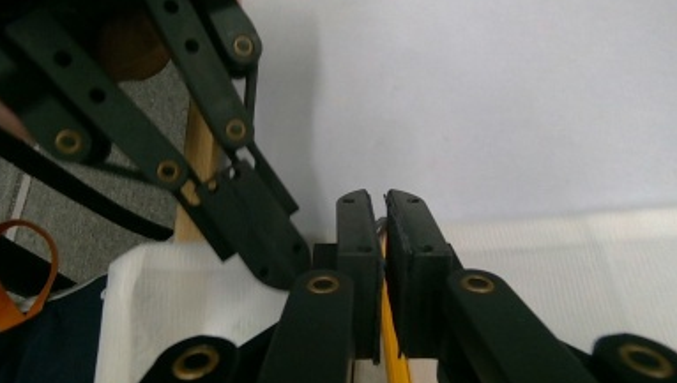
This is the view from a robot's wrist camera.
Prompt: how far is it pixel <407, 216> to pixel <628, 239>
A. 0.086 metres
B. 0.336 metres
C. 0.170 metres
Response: A.

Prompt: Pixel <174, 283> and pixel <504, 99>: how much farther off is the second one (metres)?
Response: 0.023 metres.

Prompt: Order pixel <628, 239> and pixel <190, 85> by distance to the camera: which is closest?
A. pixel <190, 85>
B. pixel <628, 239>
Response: A.

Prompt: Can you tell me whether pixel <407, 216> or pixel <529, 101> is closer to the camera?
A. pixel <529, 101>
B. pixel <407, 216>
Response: B.

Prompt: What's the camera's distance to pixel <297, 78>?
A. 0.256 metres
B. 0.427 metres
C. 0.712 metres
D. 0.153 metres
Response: D.

